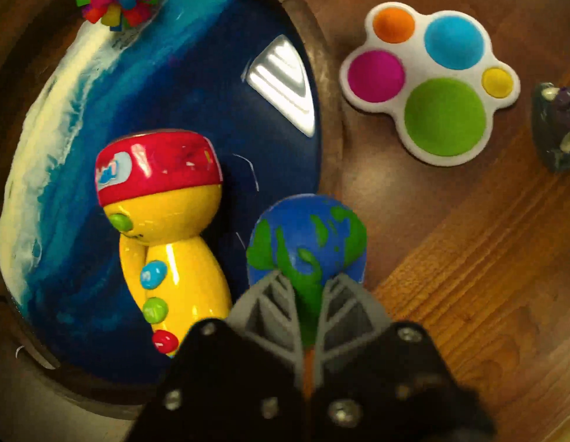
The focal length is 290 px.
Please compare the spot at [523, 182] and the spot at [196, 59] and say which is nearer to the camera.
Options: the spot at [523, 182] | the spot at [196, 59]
the spot at [523, 182]
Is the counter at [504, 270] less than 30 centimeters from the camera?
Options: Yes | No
Yes
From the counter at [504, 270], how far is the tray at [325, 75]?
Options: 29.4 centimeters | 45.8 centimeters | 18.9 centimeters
18.9 centimeters
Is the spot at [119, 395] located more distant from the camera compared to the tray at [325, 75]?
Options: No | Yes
Yes
